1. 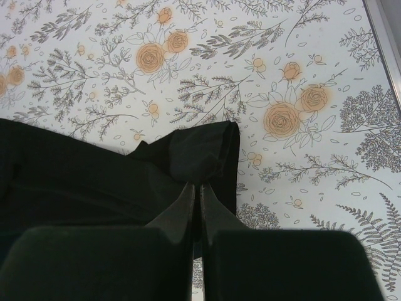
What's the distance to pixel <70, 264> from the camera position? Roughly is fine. Estimated at 31 mm.
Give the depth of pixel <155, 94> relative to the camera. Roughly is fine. 313 mm.
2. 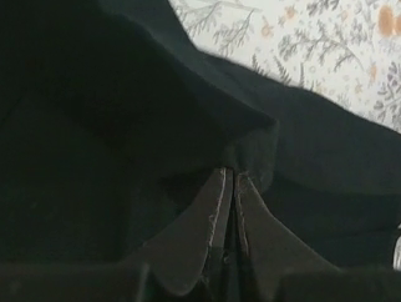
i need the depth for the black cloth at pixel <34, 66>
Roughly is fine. Around 290 mm.
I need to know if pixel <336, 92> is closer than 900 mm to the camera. Yes
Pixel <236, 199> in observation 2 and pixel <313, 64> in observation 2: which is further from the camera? It's pixel <313, 64> in observation 2.
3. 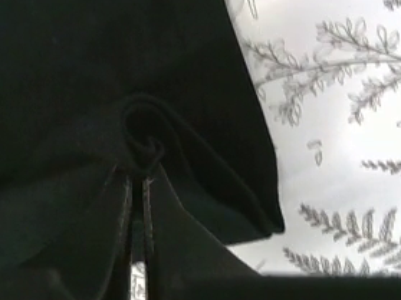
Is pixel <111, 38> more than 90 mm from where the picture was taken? Yes
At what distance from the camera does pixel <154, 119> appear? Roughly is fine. 215 mm, roughly.
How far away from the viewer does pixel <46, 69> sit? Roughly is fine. Looks like 217 mm.
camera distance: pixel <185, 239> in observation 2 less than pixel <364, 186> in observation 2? Yes
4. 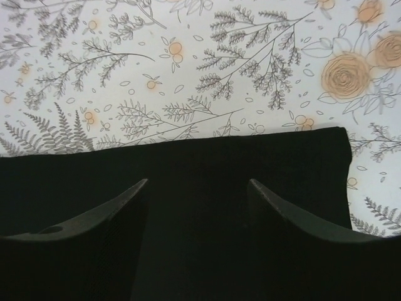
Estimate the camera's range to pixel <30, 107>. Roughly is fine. Pixel <30, 107> sits about 277 mm away.
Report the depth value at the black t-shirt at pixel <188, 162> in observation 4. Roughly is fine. 242 mm from the camera.
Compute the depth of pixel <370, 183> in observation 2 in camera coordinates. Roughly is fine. 506 mm.
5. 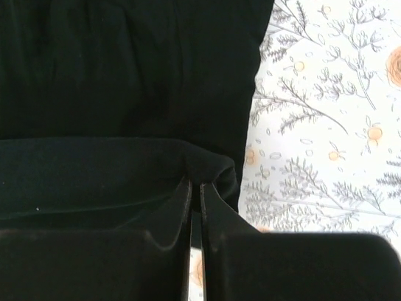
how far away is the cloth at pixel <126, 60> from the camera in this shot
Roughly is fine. About 265 mm.
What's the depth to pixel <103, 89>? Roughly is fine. 271 mm.
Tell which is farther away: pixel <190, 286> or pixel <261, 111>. Looks like pixel <261, 111>.
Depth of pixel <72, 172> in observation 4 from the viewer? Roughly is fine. Close to 270 mm.
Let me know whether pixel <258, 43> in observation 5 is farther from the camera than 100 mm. Yes
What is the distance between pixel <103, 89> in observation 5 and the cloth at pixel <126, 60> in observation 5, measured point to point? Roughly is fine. My estimate is 35 mm.
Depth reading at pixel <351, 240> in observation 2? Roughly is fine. About 576 mm from the camera.
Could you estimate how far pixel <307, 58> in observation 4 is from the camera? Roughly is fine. Depth: 217 mm.
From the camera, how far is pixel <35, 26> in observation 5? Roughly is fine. 269 mm from the camera.
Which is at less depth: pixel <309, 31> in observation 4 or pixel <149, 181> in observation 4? Pretty sure it's pixel <309, 31> in observation 4.
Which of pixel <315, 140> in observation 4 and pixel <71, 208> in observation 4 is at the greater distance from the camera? Pixel <71, 208> in observation 4 lies farther out.
